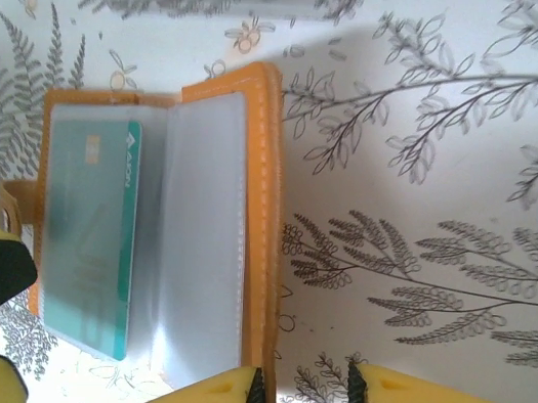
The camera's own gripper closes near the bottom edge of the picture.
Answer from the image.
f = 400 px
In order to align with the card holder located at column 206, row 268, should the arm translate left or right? Left.
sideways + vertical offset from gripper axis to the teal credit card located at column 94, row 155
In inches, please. Left: 3.0 inches, then up: 1.4 inches.
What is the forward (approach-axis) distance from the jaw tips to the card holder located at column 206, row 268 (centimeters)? 3.0 centimeters.
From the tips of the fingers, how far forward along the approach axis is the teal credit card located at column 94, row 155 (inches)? 3.0 inches.
